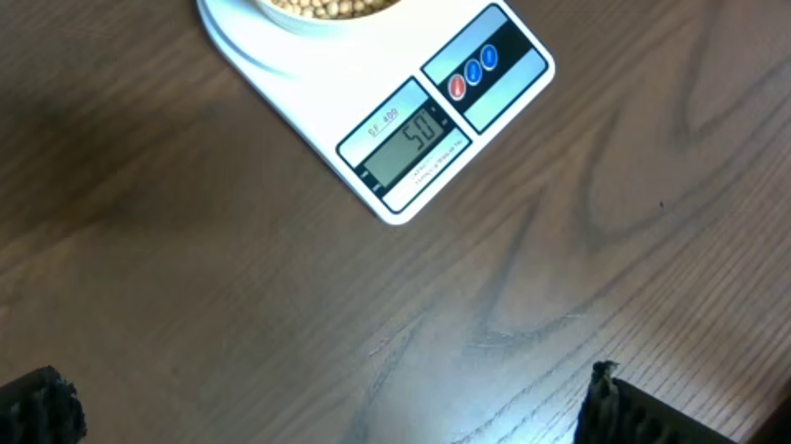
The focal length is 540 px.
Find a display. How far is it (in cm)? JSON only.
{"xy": [421, 132], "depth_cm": 32.8}
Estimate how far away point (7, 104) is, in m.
0.34
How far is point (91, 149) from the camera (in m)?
0.34
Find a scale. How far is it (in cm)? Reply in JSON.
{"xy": [400, 96], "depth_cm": 32.7}
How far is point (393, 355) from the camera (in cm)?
32.7
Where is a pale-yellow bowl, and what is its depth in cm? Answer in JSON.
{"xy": [322, 27], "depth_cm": 27.6}
